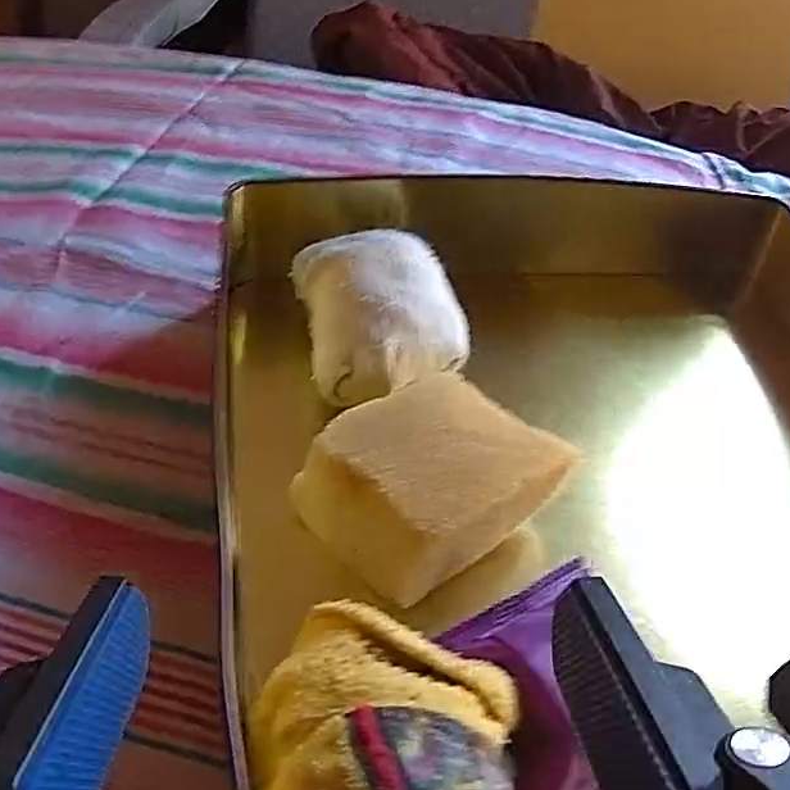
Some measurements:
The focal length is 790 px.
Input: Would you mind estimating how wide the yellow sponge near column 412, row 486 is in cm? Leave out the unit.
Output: 6.7
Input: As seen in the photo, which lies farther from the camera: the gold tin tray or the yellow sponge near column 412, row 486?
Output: gold tin tray
